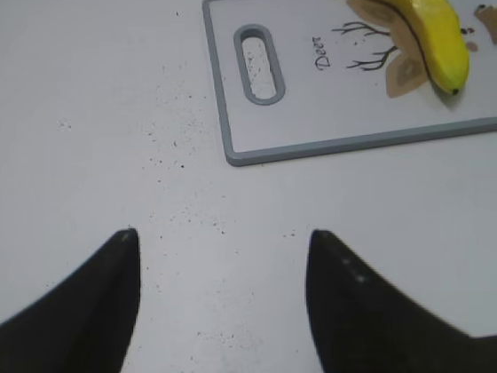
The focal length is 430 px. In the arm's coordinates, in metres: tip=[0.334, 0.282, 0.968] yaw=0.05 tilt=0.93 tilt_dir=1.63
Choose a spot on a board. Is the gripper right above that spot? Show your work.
Board: pixel (302, 138)
Going straight down, the gripper lands at: (223, 363)
Offset right in the image ≈ 0.070 m
Offset up in the image ≈ 0.180 m
Image right, in the arm's axes = (cos(yaw), sin(yaw)) = (cos(0.05), sin(0.05)) = (0.999, 0.050)
Image up, in the arm's axes = (-sin(yaw), cos(yaw)) = (-0.050, 0.999)
Move = offset right × image right + offset up × image up = 0.070 × (0.999, 0.050) + 0.180 × (-0.050, 0.999) = (0.061, 0.183) m
Target = tip + move = (0.334, 0.282) + (0.061, 0.183) = (0.395, 0.465) m
Distance to move = √(0.061² + 0.183²) = 0.193 m
Lined up (within 0.02 m)? 0.193 ≥ 0.02, so no
